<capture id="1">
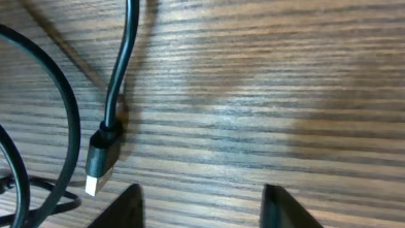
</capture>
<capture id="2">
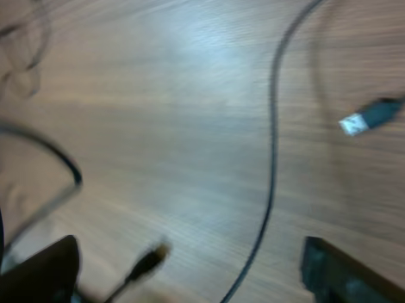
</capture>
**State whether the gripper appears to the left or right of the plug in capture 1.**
Right

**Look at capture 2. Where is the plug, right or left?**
Right

